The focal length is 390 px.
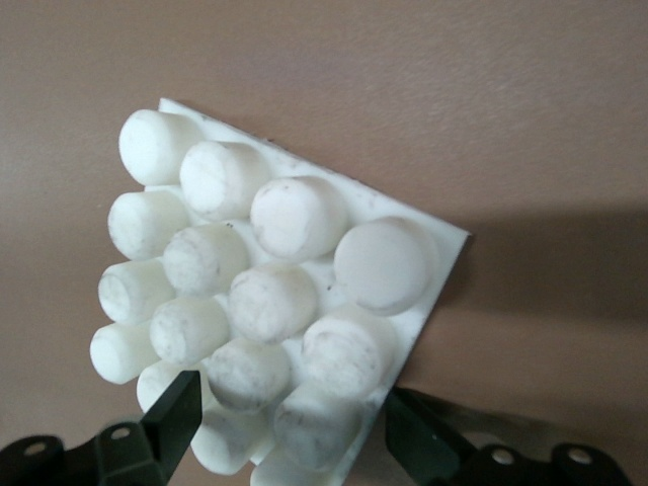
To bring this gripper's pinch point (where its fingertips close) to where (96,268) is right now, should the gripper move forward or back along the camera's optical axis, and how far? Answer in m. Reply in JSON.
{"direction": "forward", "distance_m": 0.050}

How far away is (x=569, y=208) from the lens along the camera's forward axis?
109mm

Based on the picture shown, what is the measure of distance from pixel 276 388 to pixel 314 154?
0.286ft

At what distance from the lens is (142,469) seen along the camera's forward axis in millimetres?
89

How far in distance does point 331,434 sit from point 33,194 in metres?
0.22

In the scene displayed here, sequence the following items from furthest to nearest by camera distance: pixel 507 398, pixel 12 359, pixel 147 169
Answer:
1. pixel 12 359
2. pixel 147 169
3. pixel 507 398

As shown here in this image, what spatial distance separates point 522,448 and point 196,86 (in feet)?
0.55

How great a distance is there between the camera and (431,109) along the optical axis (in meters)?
0.12

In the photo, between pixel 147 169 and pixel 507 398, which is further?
pixel 147 169

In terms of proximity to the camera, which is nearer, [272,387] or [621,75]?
[621,75]

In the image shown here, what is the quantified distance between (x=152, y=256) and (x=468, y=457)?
0.13m

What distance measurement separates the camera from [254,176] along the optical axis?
13.6 centimetres

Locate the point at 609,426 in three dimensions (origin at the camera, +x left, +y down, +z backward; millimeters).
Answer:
(-83, 54, -114)

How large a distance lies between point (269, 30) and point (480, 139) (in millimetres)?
84

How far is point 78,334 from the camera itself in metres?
0.23

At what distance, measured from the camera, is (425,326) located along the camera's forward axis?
0.13 m

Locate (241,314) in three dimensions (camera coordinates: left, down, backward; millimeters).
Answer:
(29, 24, -133)

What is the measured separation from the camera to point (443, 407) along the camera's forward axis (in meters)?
0.14

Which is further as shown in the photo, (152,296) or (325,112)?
(152,296)

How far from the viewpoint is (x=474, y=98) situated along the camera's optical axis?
0.376 feet

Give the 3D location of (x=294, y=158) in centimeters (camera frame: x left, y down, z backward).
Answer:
(1.1, -3.0, -13.8)

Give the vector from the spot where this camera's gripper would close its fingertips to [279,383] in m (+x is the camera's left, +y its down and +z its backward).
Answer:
(0.007, -0.008, 0.018)

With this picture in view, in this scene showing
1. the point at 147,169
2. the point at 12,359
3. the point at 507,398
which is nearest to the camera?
the point at 507,398

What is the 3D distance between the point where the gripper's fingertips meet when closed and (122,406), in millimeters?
131

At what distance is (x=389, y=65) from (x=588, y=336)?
101 mm

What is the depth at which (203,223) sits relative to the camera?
0.16 m

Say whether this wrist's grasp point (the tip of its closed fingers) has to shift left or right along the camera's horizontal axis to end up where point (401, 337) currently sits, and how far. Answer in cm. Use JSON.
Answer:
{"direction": "right", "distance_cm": 3.6}
